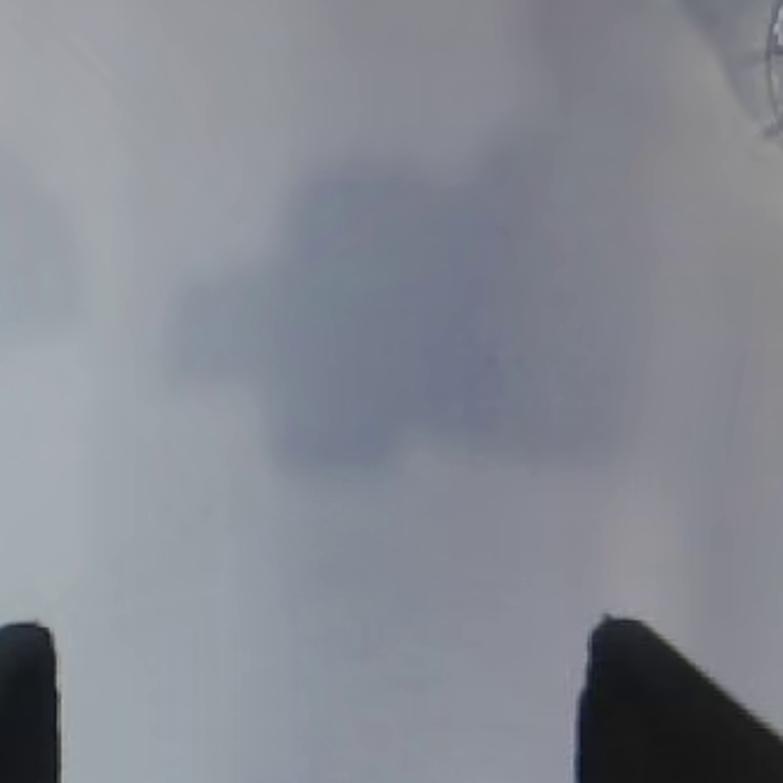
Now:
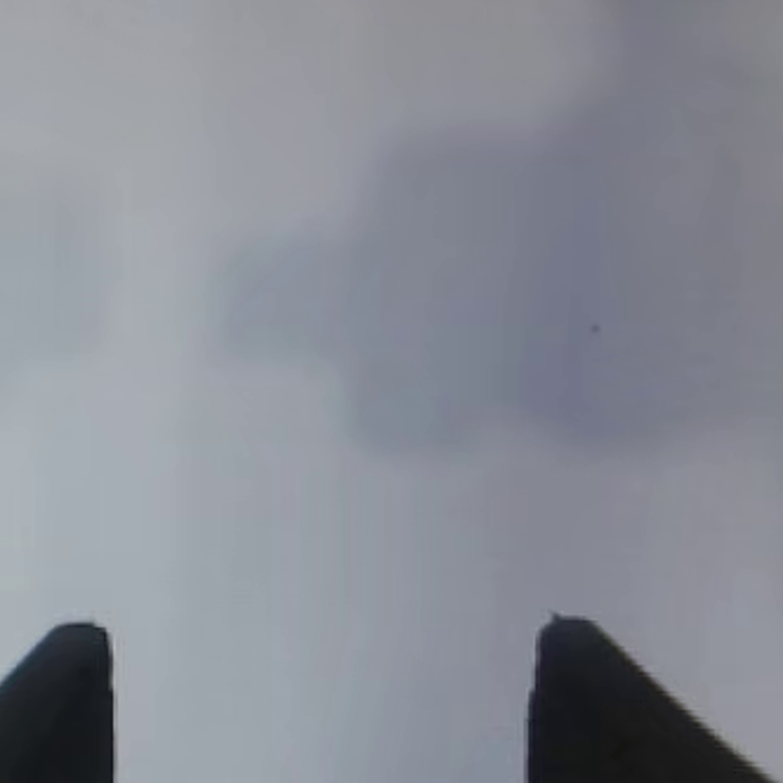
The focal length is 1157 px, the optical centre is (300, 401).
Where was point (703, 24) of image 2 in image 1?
[606, 70]
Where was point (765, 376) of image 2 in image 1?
[652, 411]
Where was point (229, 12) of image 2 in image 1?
[144, 30]
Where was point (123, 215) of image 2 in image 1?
[29, 226]
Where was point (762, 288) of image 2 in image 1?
[653, 327]
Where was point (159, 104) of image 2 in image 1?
[69, 117]
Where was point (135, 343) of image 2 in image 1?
[36, 355]
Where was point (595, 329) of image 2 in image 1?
[493, 359]
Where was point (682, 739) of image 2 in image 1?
on the gripper
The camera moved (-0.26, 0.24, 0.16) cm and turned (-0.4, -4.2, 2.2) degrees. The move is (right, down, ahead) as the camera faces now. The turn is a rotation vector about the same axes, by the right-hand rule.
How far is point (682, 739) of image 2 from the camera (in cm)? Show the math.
Same point in image 1: it moves with the camera, so can't triangulate
Estimated depth ≈ 9.3 cm
